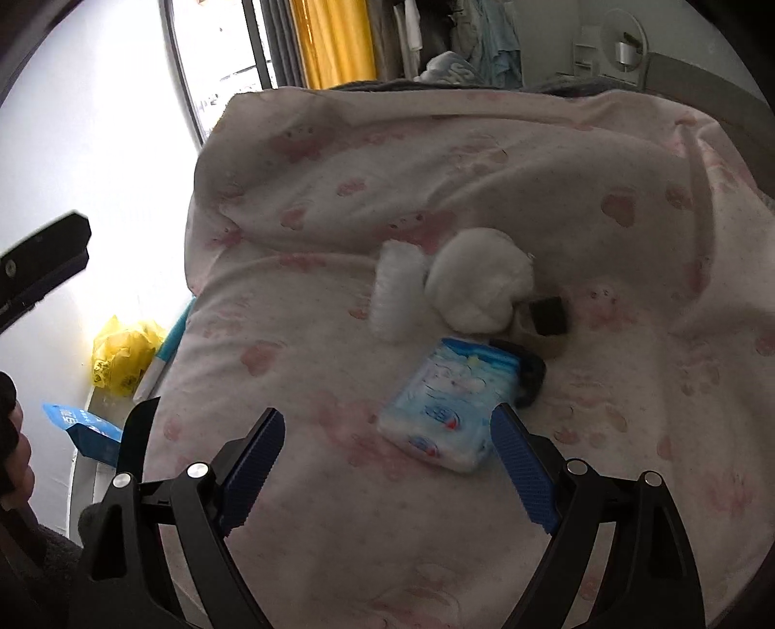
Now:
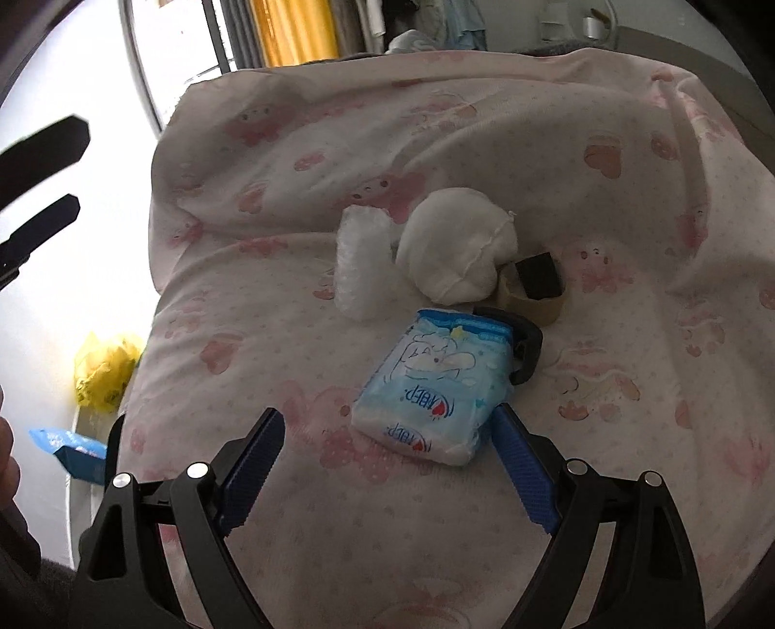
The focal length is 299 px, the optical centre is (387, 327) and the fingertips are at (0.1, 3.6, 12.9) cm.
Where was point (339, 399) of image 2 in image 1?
[368, 409]
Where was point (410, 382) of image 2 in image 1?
[429, 400]
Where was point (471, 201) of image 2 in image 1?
[496, 243]
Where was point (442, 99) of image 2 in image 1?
[477, 141]
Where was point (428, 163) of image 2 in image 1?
[460, 203]
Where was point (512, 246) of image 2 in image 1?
[528, 286]
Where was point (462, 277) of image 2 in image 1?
[482, 311]
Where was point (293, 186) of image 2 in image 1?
[335, 209]
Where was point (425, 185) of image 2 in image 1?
[456, 222]
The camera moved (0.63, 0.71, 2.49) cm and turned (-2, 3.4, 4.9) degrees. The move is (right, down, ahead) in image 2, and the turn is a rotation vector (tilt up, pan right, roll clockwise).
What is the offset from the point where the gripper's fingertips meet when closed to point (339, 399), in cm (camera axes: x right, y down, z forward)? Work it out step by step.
Match in image 1: (368, 409)
Lens distortion: small
Without the rotation = (368, 409) rotated by (2, -3.4, -4.9) degrees = (357, 400)
Parallax in x = 357 − 339 = 18 px
Pixels from centre = 357 − 387 = -30 px
Depth = (focal length × move right − pixels from centre × move ahead) ÷ parallax = (299 × 0.63 − (-30) × 2.49) ÷ 18 = (188.37 − (-74.7)) ÷ 18 = 263.07 ÷ 18 = 14.6 cm
Right of the camera ≈ -2.4 cm
Down from the camera ≈ 3.7 cm
From the fingertips = (right, down, depth) − fingertips = (-2.4, 3.7, 14.6) − (0.1, 3.6, 12.9) = (-2.5, 0.1, 1.7) cm
Between the fingers? no
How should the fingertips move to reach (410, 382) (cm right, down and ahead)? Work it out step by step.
Match in image 1: (429, 400)
Lens distortion: small
Without the rotation = (429, 400) rotated by (2, -3.4, -4.9) degrees = (416, 386)
Parallax in x = 416 − 410 = 6 px, too small to triangulate
Estimated depth ≈ 12.4 cm
Right of the camera = (x − centre x) × depth ÷ focal length = (410 − 387) × 12.4 ÷ 299 = 1.0 cm
Down from the camera = (y − centre y) × depth ÷ focal length = (382 − 327) × 12.4 ÷ 299 = 2.3 cm
From the fingertips = (right, down, depth) − fingertips = (1.0, 2.3, 12.4) − (0.1, 3.6, 12.9) = (0.9, -1.3, -0.5) cm
Between the fingers? maybe
